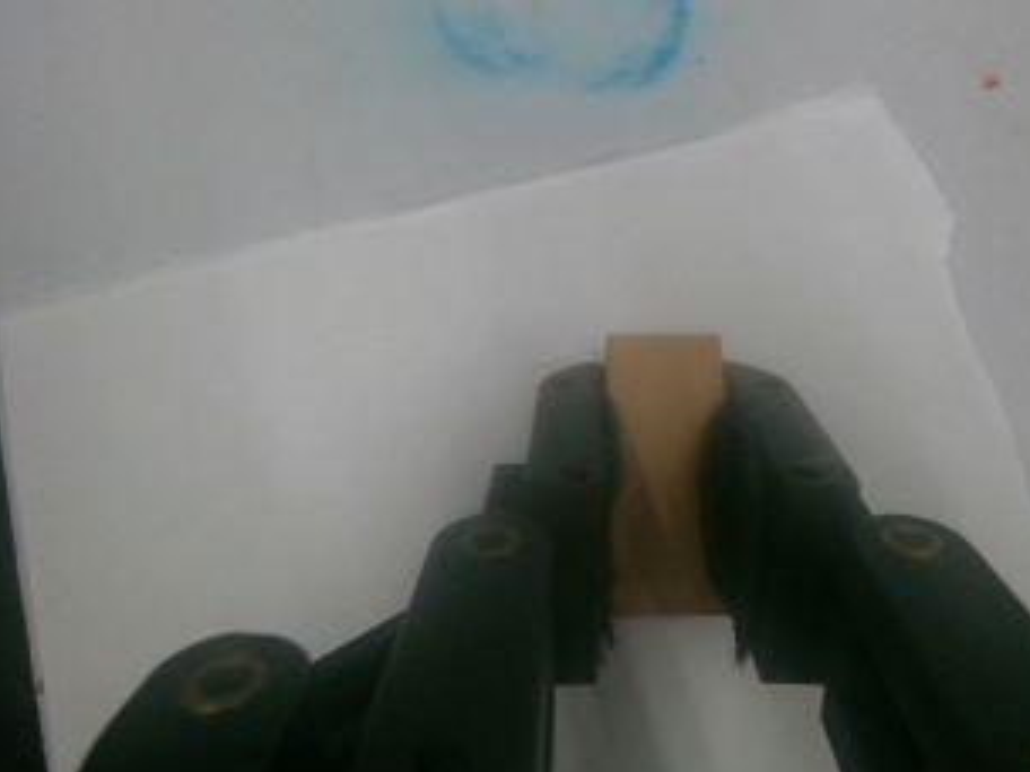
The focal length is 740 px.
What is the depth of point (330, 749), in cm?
6.2
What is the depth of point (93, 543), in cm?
10.3
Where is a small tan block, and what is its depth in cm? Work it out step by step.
Pixel: (662, 465)
Edges: (664, 336), (664, 614)
Size in pixels = 614 - 336 = 278 px
Physical size ~ 3.5 cm
Distance = focal length * physical size / size in pixels = 740 * 3.5 / 278 = 9.3 cm
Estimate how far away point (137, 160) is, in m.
0.122
